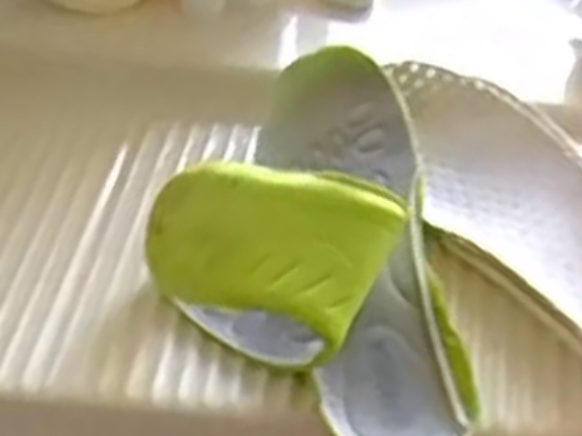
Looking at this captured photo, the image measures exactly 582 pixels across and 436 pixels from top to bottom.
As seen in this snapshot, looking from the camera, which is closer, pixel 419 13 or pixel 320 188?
pixel 320 188

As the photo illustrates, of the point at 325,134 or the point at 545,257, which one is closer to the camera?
the point at 545,257

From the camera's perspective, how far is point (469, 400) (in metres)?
0.477

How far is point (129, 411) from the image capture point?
499 mm

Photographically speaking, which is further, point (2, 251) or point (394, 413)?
point (2, 251)

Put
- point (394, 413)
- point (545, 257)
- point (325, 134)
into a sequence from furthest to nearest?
point (325, 134)
point (545, 257)
point (394, 413)

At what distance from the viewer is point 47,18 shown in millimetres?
685

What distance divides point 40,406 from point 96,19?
255 millimetres

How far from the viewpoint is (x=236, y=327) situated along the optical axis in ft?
1.685

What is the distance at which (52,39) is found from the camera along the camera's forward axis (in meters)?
0.684

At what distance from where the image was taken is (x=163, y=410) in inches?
19.48

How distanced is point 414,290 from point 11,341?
16.8 centimetres

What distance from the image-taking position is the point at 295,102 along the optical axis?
0.614 m

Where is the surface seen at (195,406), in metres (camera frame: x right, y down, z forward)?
(-0.037, 0.074, 0.493)

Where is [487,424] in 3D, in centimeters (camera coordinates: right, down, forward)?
(7.6, 8.1, 48.4)

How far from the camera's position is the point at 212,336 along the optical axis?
516mm

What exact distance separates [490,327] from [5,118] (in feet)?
0.962

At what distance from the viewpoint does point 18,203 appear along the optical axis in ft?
2.008

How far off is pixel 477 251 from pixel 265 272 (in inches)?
4.37

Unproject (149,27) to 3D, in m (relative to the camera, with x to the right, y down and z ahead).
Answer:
(-0.076, -0.103, 0.678)

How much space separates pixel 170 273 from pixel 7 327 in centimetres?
7.6

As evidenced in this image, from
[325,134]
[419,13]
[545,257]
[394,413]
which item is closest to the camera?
[394,413]

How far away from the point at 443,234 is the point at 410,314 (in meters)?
0.054
